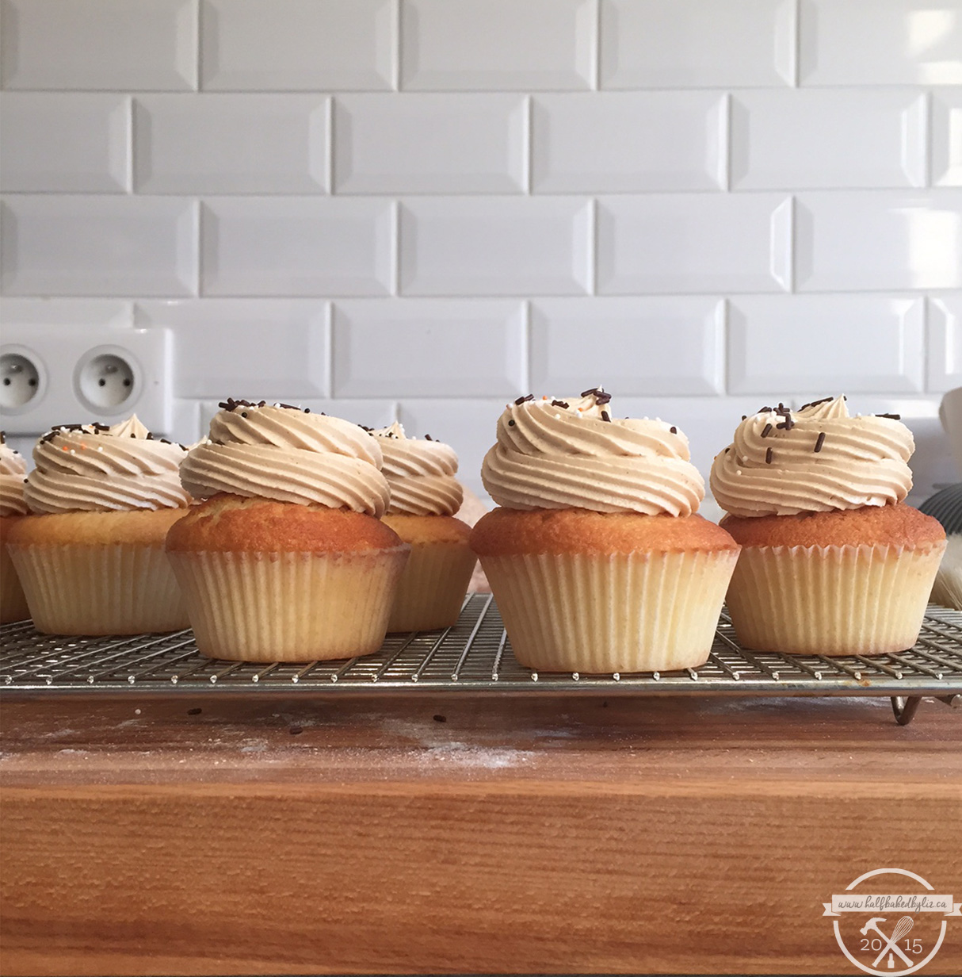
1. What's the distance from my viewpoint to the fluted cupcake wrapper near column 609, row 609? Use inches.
Its depth is about 14.0 inches.
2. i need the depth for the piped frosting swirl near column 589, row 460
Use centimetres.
I'd estimate 35.6 centimetres.
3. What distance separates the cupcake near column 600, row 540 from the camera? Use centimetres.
Approximately 35.1 centimetres.
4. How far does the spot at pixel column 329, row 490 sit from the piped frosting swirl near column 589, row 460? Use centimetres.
My estimate is 7.6 centimetres.
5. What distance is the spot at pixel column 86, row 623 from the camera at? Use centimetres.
Close to 41.9 centimetres.
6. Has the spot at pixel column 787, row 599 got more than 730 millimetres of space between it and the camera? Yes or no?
no
